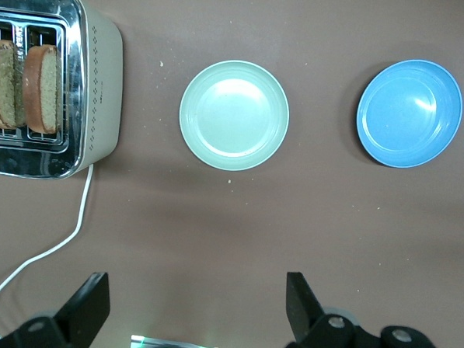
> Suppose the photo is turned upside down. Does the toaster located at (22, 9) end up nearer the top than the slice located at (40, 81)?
No
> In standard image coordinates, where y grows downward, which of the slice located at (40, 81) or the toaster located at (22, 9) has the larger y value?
The slice
